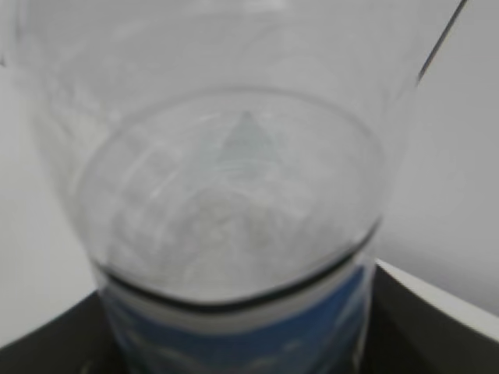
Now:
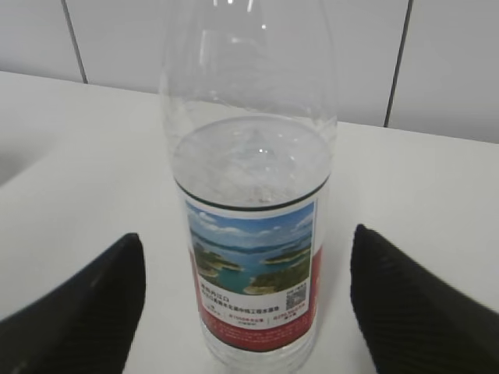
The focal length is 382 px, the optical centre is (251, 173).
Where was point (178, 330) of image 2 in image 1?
out of view
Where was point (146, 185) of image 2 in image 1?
out of view
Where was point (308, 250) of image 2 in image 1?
moved
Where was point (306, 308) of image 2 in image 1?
out of view
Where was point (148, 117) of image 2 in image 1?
[34, 140]
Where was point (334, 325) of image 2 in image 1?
out of view
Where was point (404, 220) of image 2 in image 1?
out of view
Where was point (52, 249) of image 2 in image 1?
out of view
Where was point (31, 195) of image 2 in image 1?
out of view
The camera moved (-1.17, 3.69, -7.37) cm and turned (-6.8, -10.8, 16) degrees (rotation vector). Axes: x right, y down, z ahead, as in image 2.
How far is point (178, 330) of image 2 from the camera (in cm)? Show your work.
In image 1: out of view, so can't triangulate
Estimated depth ≈ 20.7 cm
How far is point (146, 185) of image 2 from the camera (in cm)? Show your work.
In image 1: out of view, so can't triangulate
Estimated depth ≈ 31.7 cm
